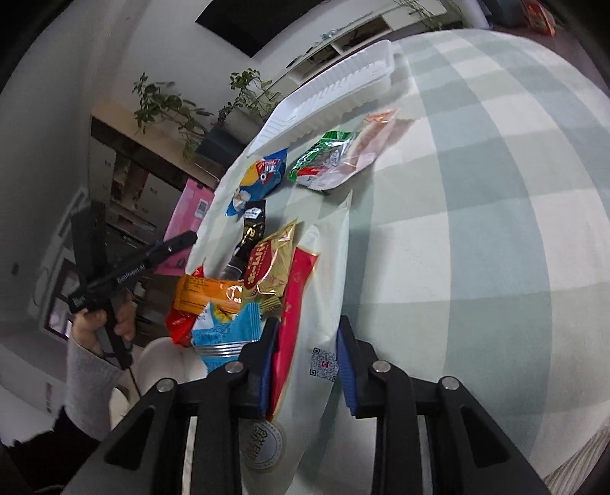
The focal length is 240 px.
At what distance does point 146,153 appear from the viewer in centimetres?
231.5

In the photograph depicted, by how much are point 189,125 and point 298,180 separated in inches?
104.53

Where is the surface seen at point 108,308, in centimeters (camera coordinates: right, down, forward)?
(-21.4, 4.8, 18.4)

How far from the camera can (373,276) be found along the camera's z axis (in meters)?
0.12

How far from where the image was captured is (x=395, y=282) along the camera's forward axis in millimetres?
110

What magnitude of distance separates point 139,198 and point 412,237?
14.373ft

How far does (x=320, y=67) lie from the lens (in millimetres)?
1441

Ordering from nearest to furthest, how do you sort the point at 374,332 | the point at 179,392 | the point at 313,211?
the point at 179,392 < the point at 374,332 < the point at 313,211

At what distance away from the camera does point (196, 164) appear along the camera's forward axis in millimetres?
2588

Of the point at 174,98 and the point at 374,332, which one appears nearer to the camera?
the point at 374,332

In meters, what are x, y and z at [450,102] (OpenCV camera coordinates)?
(0.113, -0.128, 0.125)

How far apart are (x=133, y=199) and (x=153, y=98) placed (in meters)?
2.21

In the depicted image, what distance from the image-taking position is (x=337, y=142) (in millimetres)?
182

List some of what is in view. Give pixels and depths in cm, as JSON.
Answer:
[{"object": "long white packet", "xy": [324, 289], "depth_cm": 11.2}]

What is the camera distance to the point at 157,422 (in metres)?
0.04

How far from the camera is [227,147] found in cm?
217.9

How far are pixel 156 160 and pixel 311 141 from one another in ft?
10.59

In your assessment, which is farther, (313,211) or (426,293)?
(313,211)
